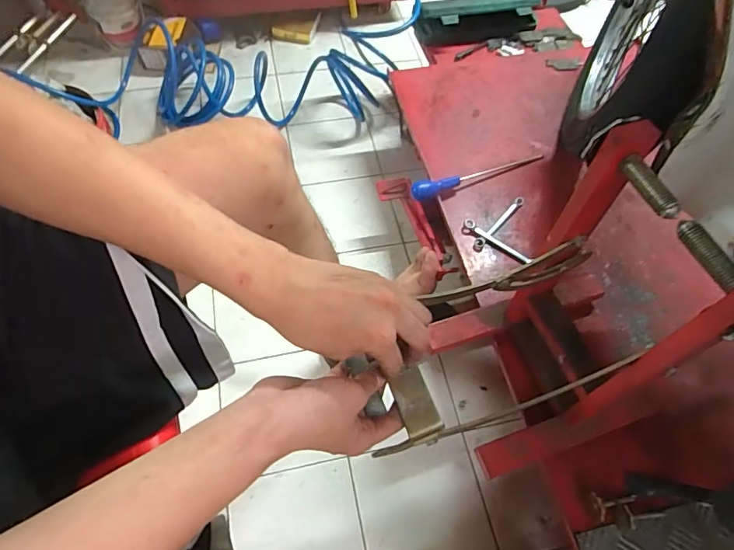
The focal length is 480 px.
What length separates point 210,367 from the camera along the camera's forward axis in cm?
46.7

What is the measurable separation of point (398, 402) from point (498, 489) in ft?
1.54

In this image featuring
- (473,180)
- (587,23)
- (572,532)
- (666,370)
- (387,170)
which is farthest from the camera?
(587,23)

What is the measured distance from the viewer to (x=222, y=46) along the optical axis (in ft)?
4.24

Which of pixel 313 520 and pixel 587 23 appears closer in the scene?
pixel 313 520

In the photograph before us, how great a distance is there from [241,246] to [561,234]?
34.9cm

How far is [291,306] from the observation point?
1.116ft

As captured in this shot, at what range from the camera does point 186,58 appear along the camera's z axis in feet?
3.74

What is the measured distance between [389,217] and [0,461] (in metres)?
0.82

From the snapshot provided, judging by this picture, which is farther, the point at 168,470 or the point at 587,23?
the point at 587,23

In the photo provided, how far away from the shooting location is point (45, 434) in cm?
35.3

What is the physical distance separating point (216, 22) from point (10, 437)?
1209 millimetres

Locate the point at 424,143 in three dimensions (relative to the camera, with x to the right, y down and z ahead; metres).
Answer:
(0.111, -0.252, 0.924)

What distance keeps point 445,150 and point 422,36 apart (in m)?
0.31

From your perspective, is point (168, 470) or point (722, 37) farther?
point (722, 37)

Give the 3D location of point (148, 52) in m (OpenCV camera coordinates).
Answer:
(-0.550, -0.562, 1.217)

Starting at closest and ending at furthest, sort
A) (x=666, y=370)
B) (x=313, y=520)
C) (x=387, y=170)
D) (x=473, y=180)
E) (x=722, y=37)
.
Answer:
(x=722, y=37) < (x=666, y=370) < (x=313, y=520) < (x=473, y=180) < (x=387, y=170)

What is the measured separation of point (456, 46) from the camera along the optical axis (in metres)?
1.06

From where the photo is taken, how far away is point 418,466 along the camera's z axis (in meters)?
0.79

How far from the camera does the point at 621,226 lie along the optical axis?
0.83m

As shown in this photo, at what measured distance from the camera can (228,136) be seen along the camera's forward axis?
423 millimetres

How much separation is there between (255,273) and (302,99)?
0.99 metres

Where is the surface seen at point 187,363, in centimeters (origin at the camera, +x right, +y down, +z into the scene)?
(-16.7, 8.3, 45.1)
